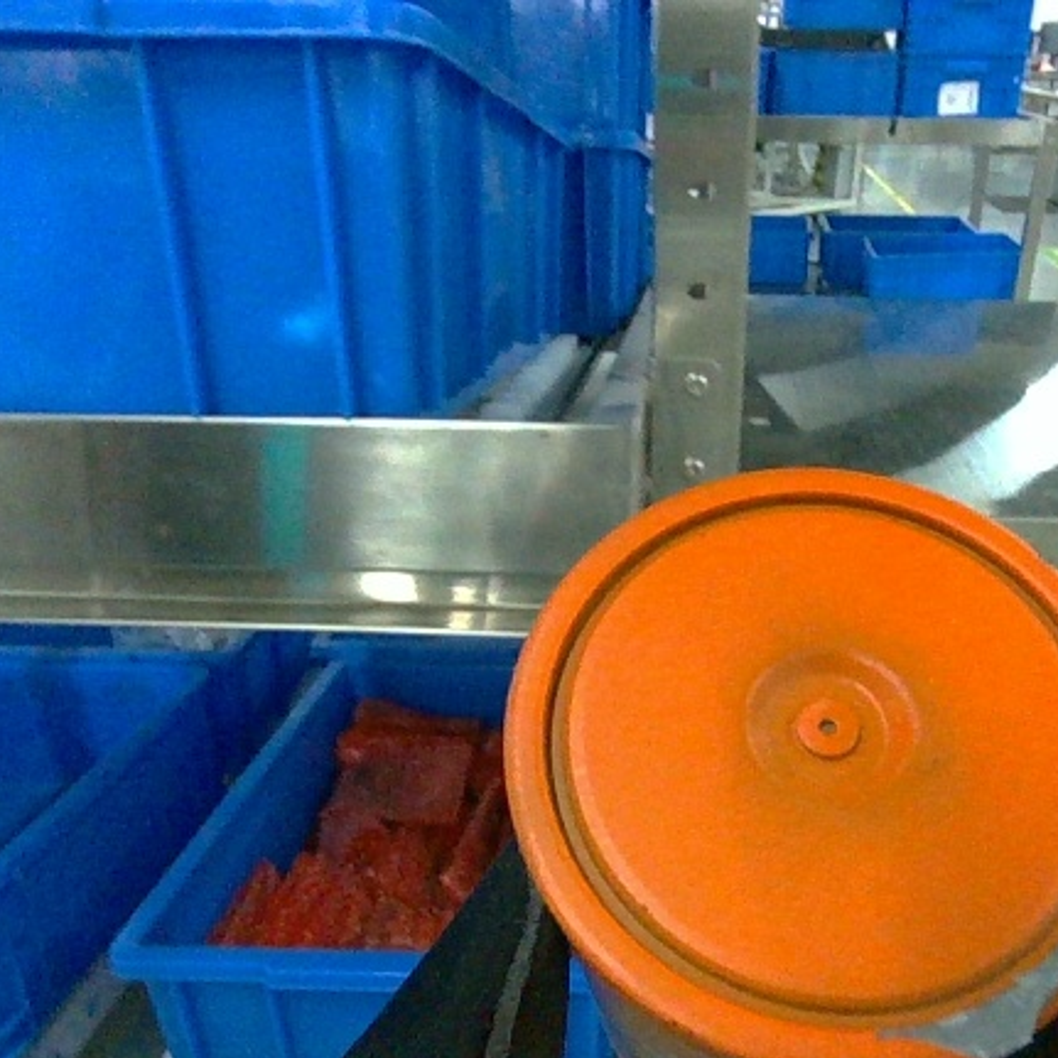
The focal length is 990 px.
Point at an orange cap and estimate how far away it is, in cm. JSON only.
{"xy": [811, 772], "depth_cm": 6.5}
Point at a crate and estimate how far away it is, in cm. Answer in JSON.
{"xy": [30, 791], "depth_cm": 110.2}
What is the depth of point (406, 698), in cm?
108.7
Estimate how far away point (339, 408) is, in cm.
41.4
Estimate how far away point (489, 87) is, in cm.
48.7
